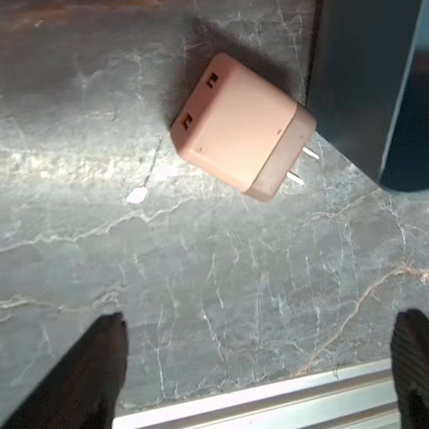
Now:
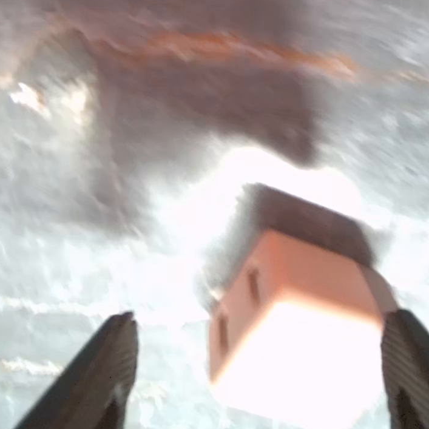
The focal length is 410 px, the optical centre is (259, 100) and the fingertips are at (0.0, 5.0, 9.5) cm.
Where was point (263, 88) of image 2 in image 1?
[102, 32]
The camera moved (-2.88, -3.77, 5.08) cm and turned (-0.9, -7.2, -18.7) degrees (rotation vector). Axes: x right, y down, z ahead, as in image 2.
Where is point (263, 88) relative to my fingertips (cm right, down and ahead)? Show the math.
Match in image 1: (102, 32)
Lens distortion: small
Without the rotation = (102, 32) rotated by (0.9, 7.2, 18.7) degrees = (187, -9)
Parallax in y = -9 - 88 = -97 px
Pixels from centre = -9 - 100 = -109 px
Depth = (focal length · move down - pixels from centre · move ahead) / parallax = (410 · (-3.77) - (-109) · 5.08) / (-97) = (-1545.7 - (-553.72)) / (-97) = -991.98 / (-97) = 10.2 cm
Right of the camera = (x - centre x) · depth / focal length = (263 - 259) · 10.2 / 410 = 0.1 cm
Down from the camera = (y - centre y) · depth / focal length = (88 - 100) · 10.2 / 410 = -0.3 cm
Offset = (right, down, depth) - fingertips = (0.1, -0.3, 10.2) - (0.0, 5.0, 9.5) = (0.1, -5.3, 0.7) cm
Between the fingers? no
